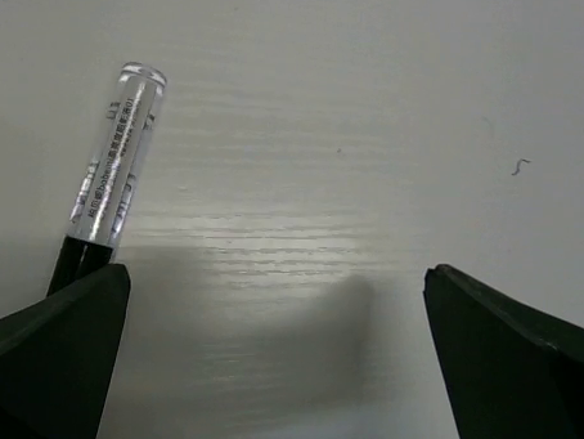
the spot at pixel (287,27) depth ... 7.0 inches
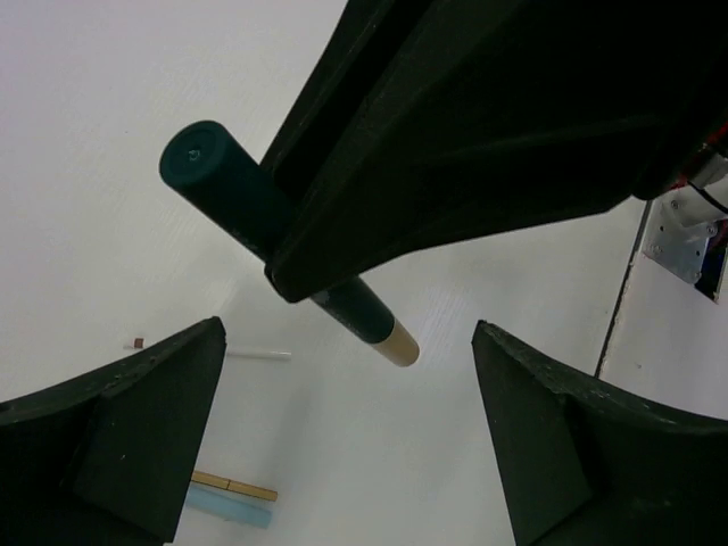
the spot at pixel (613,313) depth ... 19.1 inches
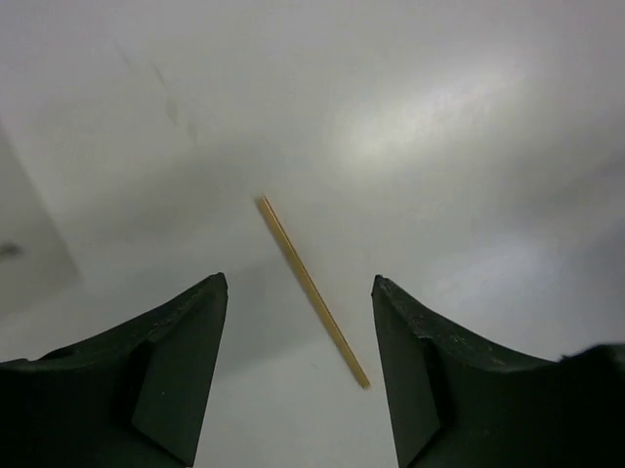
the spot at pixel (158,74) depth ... 9.8 inches
